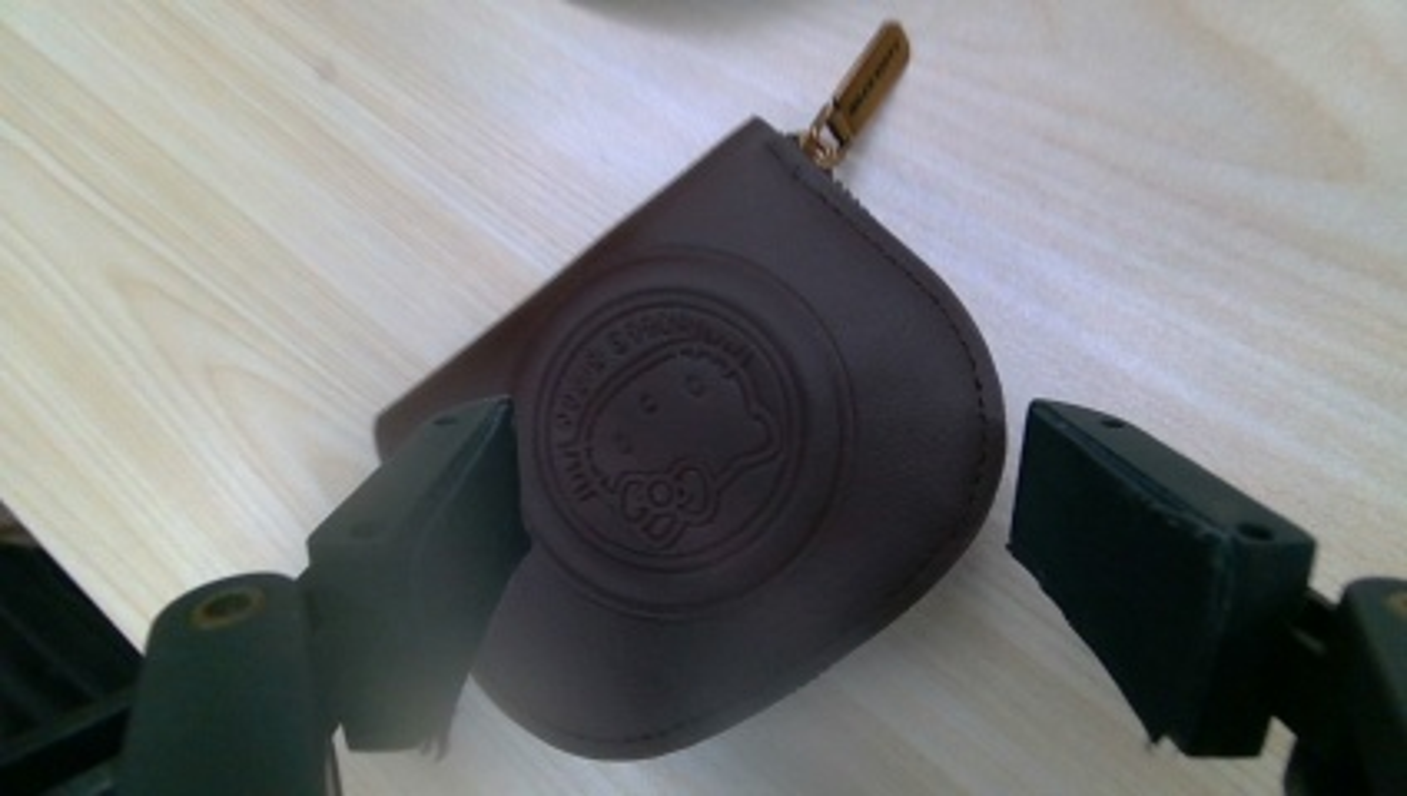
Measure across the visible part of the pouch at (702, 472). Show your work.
Physical size ≈ 8.3 cm
Edges: (551, 283), (846, 651)
Size in the image = √((846 − 551)² + (651 − 283)²) = 472 px
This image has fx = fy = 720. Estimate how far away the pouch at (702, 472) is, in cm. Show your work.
Distance = focal length × physical size / size in the image = 720 × 8.3 / 472 = 12.7 cm
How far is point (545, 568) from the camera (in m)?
0.129
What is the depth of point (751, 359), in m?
0.123
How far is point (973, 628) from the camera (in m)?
0.137
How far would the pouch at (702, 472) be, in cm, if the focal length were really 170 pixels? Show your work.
Distance = focal length × physical size / size in the image = 170 × 8.3 / 472 = 3.0 cm
